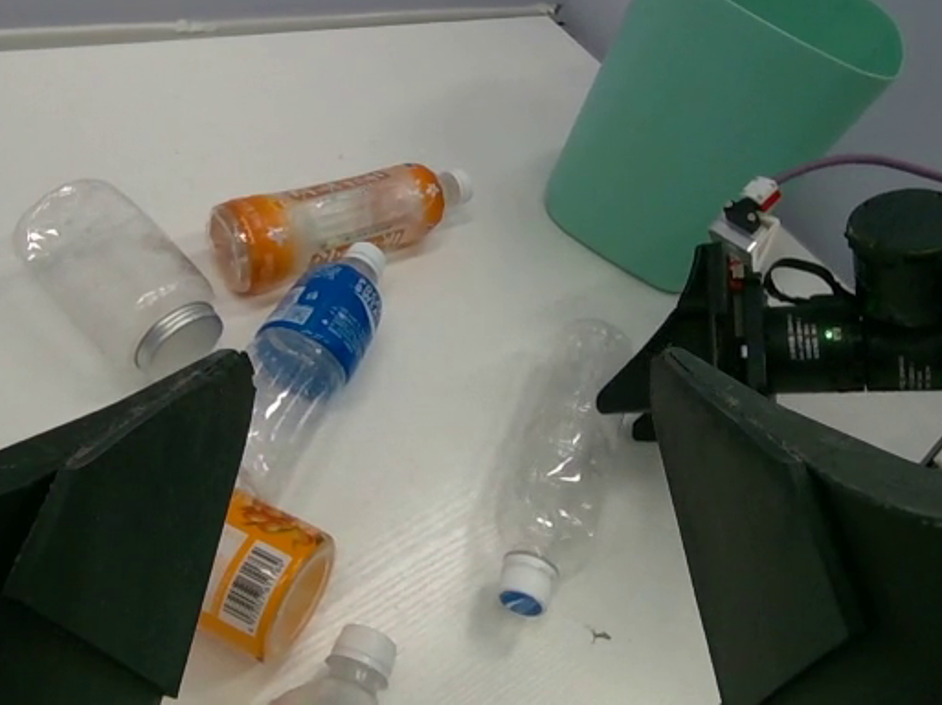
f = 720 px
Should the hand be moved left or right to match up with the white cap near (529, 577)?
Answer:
Right, that's it.
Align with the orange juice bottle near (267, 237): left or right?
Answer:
Left, judging by the image.
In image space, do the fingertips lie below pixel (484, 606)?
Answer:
No.
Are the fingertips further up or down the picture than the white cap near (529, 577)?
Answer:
In the picture, the fingertips appear further up.
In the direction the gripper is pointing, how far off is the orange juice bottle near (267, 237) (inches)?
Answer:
Estimated 9 inches.
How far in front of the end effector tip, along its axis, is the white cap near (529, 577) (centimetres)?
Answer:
That'd be 4 centimetres.
